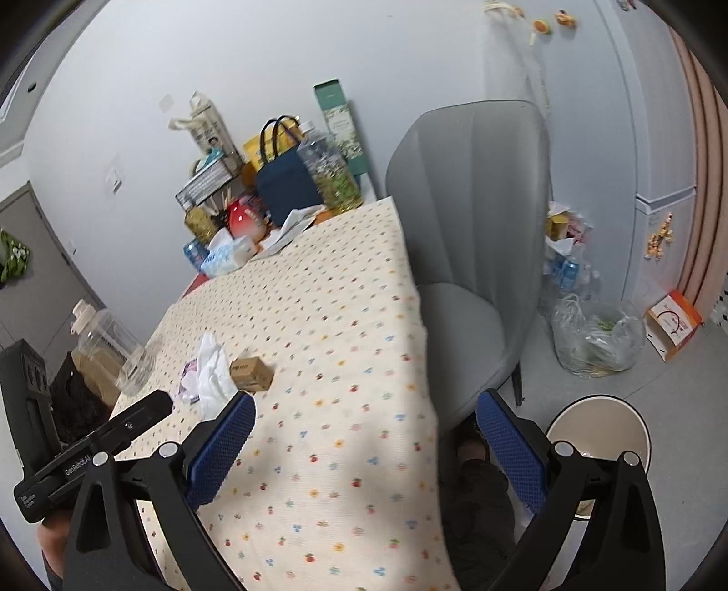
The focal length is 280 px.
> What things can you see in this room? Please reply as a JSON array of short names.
["table", "patterned tablecloth", "chair", "tissues", "small brown box", "clear bottle", "dark blue bag", "tall green box", "waste bin", "plastic bag", "curtain", "door", "gripper"]
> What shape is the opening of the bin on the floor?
The opening of the bin is round.
> Give an estimate of the distance between the point at column 162, row 187 and the point at column 356, row 365. Answer in m. Digits only.
1.242
> If you stretched a string from the tissue seen at column 212, row 378 straight to the grey chair seen at column 473, row 255, how long would it be? Answer in m. Digits only.
0.610
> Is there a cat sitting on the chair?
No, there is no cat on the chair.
